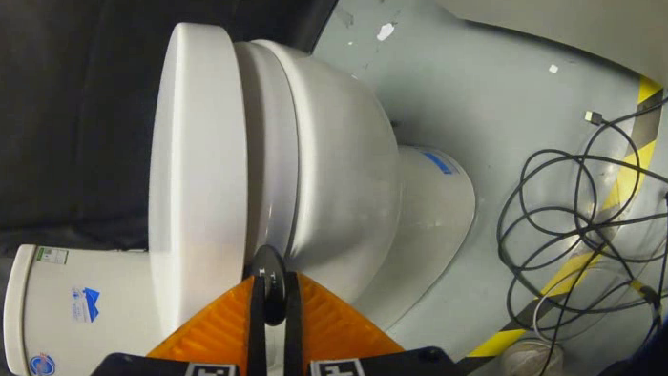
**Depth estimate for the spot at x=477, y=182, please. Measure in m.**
About 0.437 metres from the camera.

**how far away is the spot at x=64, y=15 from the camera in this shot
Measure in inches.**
Somewhere near 17.2 inches.

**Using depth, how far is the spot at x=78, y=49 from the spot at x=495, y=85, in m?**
Roughly 0.943 metres.

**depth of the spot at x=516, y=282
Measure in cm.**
35.4 centimetres or so.

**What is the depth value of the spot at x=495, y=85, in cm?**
41.3 centimetres from the camera.

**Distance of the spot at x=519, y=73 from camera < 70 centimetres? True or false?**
True.

